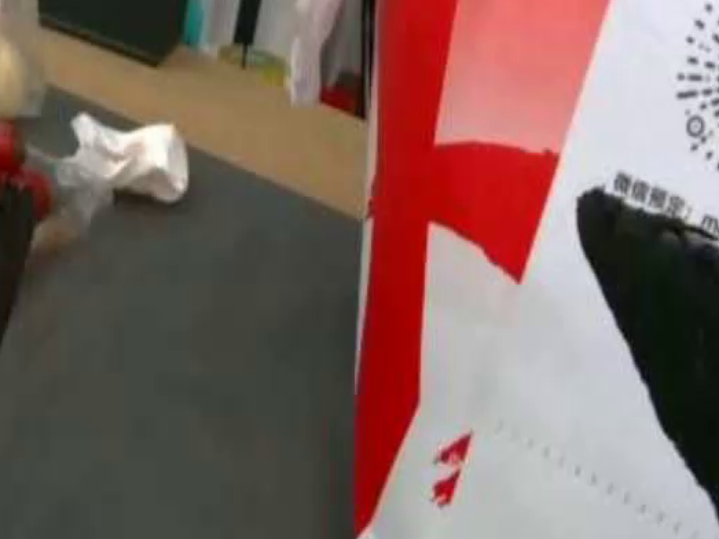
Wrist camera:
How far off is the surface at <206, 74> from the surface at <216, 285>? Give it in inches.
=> ~15.2 in
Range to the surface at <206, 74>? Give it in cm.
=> Approximately 76.1 cm.
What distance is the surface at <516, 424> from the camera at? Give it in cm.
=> 22.8 cm, roughly.
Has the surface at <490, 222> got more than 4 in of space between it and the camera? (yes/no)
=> yes
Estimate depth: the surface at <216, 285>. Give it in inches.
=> It's roughly 16.9 in from the lens.
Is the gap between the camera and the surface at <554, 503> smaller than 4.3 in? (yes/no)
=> no
